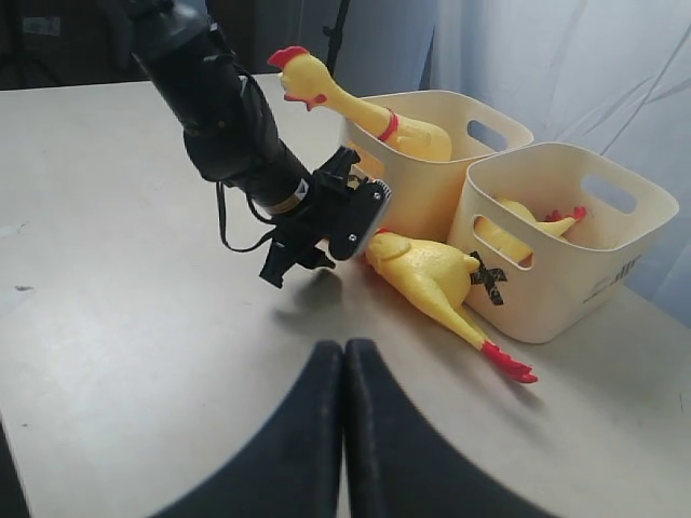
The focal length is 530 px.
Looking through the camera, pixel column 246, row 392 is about 18.6 in away.
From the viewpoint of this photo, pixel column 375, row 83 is 58.4 in away.
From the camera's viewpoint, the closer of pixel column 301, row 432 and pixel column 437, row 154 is pixel column 301, row 432.
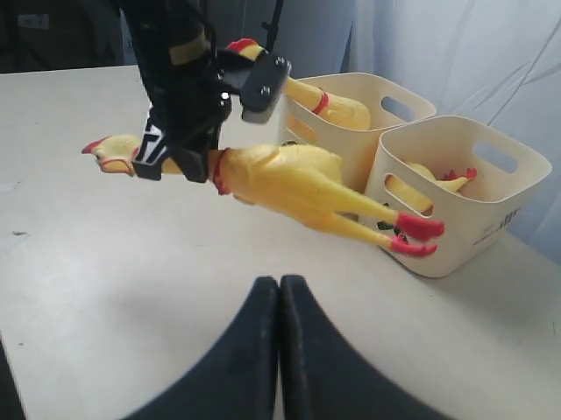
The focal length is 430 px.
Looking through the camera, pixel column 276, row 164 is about 13.4 in away.
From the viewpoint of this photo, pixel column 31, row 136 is 27.4 in away.
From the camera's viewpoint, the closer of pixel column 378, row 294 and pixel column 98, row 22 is pixel column 378, row 294.
